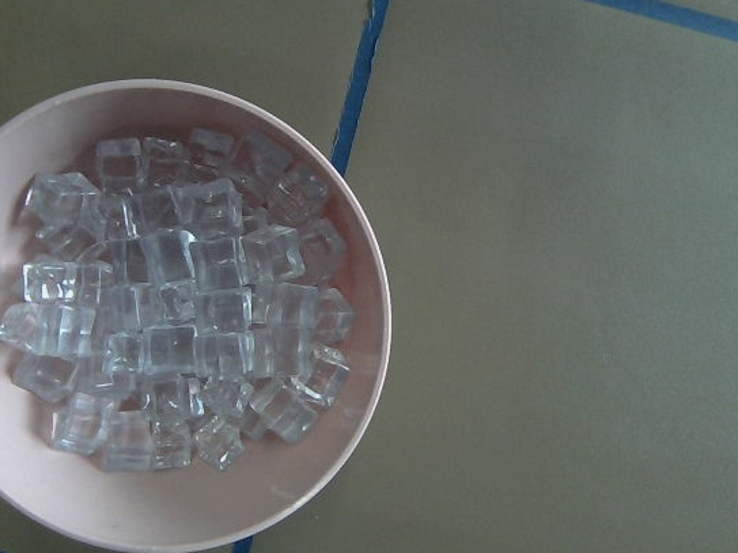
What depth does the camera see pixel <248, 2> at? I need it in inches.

13.5in

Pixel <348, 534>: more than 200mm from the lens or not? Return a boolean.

true

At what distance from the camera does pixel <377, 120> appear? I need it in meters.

0.351m

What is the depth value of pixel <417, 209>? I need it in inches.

14.0in

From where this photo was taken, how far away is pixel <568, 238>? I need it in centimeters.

36.0cm

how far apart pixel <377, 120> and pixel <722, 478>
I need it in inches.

11.5in

